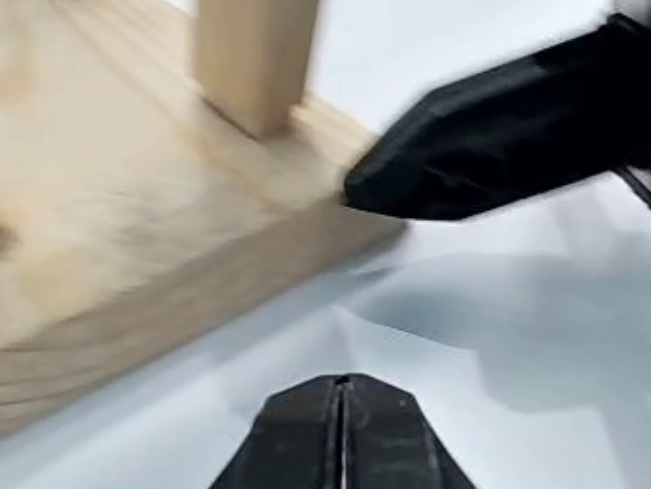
Work out how far the board at column 93, row 236 is from the camera's viewpoint. 6.0 inches
Work out how far the point at column 257, row 165 is from the camera's viewpoint. 6.9 inches
Work out how far the point at column 333, row 372 is from the camera's viewpoint. 5.8 inches
Work out how far the point at column 101, row 174 is from the camera's viewpoint. 6.8 inches
Work out how far the point at column 628, row 399 is from the camera's viewpoint. 5.5 inches
